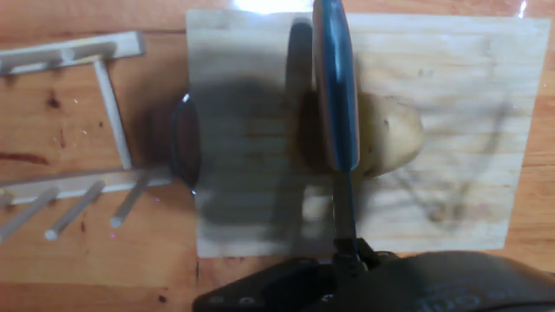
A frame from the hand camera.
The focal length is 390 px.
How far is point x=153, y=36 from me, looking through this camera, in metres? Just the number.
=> 0.352
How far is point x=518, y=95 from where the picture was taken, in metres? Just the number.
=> 0.381
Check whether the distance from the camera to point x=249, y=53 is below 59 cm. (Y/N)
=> Y
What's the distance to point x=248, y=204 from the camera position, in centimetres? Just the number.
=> 39.2
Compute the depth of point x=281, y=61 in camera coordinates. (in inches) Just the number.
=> 13.9
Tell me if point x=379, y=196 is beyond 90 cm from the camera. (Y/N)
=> N
